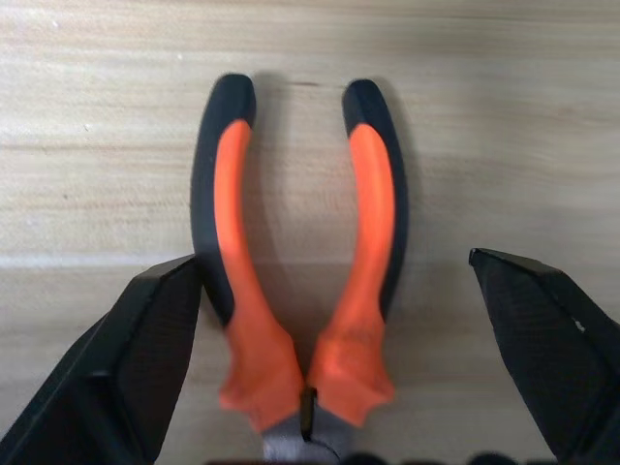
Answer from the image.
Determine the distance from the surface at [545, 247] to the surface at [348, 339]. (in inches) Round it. 3
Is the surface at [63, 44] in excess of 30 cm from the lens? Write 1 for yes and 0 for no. 0
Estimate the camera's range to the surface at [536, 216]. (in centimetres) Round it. 13
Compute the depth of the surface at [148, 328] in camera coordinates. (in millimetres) 68
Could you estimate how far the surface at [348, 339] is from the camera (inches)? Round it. 4
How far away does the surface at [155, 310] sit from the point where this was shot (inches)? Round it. 3
